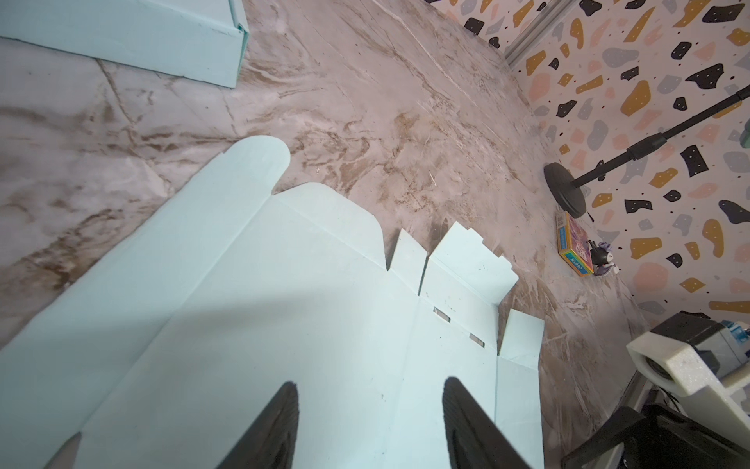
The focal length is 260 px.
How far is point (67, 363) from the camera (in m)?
0.11
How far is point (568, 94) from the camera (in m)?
0.65
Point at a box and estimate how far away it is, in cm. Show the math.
Location: (574, 251)
Endpoints: (567, 213), (578, 273)
Apparent span = sqrt((578 - 567)^2 + (273 - 213)^2) = 61 px
Actual span ≈ 9.8 cm
Distance = focal length * actual span / apparent span = 260 * 9.8 / 61 = 41.8 cm
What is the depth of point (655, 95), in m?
0.54
